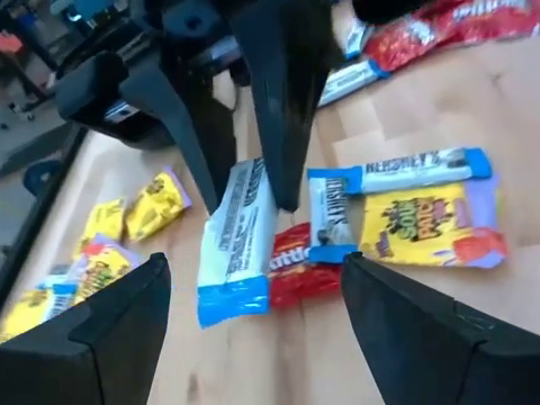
**Which side of the image, left or right, is nearer to the yellow Sour Patch packet near (x=162, y=200)?**
left

**Someone named the side of the red packet near (x=303, y=279) that the yellow Sour Patch packet near (x=162, y=200) is on and got it right. Which side did they name, right or left?**
left

**To bring the red packet near (x=303, y=279) and the gripper together by moving only the red packet near (x=303, y=279), which way should it go in the camera view: left or right?**
left

